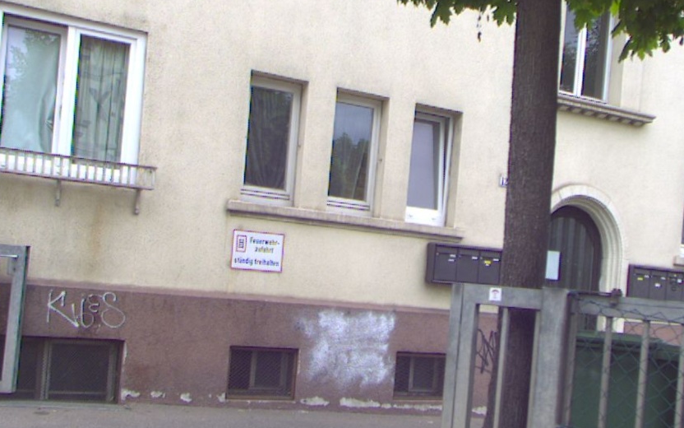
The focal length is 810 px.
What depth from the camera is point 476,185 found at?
8.35 meters

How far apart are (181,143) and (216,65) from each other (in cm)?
75

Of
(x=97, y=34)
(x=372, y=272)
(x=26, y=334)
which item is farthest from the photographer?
(x=372, y=272)

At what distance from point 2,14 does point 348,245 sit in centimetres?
351

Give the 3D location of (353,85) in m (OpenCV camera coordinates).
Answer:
(0.11, -1.16, 7.75)

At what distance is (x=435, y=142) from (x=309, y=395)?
2958mm

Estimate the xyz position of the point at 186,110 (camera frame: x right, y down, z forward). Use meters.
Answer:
(-1.36, -0.85, 7.11)

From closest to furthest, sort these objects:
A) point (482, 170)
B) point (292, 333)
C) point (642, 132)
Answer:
point (292, 333), point (482, 170), point (642, 132)

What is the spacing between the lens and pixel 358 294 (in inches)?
306

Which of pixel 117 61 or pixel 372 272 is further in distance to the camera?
pixel 372 272

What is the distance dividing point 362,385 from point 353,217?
154 cm

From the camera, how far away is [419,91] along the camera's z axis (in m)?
8.06

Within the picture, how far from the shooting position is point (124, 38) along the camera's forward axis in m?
6.97

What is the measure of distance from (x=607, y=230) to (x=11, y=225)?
622 cm

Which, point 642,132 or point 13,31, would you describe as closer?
point 13,31

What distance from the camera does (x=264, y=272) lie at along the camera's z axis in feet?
24.2

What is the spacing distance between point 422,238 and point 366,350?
1221 millimetres

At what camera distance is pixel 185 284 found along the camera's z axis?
279 inches

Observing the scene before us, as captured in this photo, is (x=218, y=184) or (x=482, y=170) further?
(x=482, y=170)

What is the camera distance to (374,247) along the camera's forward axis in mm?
7852

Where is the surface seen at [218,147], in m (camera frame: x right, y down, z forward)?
(-1.10, -0.56, 7.23)

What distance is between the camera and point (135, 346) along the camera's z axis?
22.2ft

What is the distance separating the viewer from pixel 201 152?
717 centimetres
